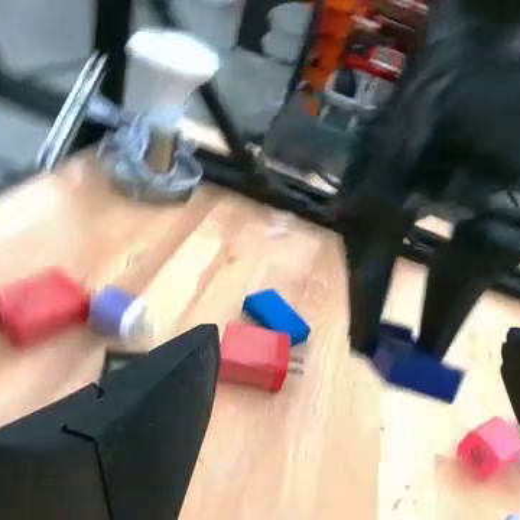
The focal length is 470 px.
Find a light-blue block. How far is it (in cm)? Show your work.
Position in the image: (267, 308)
Opposite edges: (253, 294), (301, 342)
Size in the image = √((301 - 253)² + (342 - 294)²) = 68 px
True size ≈ 6.4 cm
Depth = focal length · true size / size in the image = 470 · 6.4 / 68 = 44.2 cm
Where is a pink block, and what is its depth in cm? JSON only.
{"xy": [491, 447], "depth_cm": 36.0}
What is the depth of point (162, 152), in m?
0.529
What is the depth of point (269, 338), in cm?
38.4
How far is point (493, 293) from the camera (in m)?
0.629
